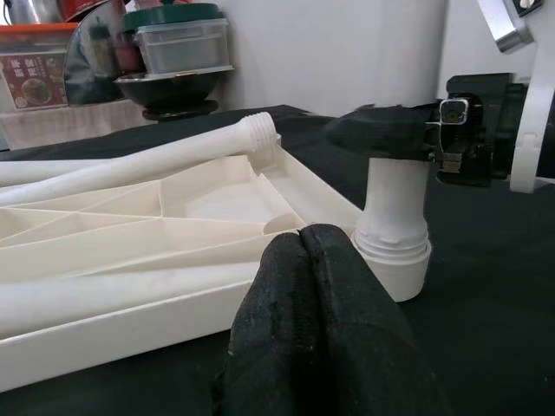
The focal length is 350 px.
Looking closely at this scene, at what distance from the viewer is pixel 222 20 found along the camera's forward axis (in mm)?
1035

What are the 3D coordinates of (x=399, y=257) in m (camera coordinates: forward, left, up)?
(0.225, -0.076, -0.032)

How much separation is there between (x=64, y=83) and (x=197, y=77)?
504mm

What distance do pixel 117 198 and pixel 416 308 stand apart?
11.11 inches

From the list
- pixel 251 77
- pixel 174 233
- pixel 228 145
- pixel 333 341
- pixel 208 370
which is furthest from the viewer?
pixel 251 77

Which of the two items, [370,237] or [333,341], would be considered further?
[370,237]

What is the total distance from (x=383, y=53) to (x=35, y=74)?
1.34m

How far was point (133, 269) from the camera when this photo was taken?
0.23m

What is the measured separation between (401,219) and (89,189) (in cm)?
31.3

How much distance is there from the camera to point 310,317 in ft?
0.20

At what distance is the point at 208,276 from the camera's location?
0.692 feet

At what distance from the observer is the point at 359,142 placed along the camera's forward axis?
0.20 meters

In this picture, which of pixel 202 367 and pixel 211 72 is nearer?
pixel 202 367

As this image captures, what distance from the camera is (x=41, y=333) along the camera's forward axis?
0.569 feet

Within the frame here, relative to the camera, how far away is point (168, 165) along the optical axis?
0.40 meters

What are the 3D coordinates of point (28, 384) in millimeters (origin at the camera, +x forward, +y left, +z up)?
(188, 134, -95)

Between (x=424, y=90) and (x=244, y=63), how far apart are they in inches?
36.85

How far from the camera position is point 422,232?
0.753 feet

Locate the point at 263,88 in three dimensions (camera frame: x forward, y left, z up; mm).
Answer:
(974, 47, 327)

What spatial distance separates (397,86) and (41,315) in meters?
0.23

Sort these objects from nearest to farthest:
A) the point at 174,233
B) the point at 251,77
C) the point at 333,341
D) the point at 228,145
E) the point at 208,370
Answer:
1. the point at 333,341
2. the point at 208,370
3. the point at 174,233
4. the point at 228,145
5. the point at 251,77

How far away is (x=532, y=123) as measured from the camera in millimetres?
159

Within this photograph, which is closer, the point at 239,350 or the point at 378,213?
the point at 239,350
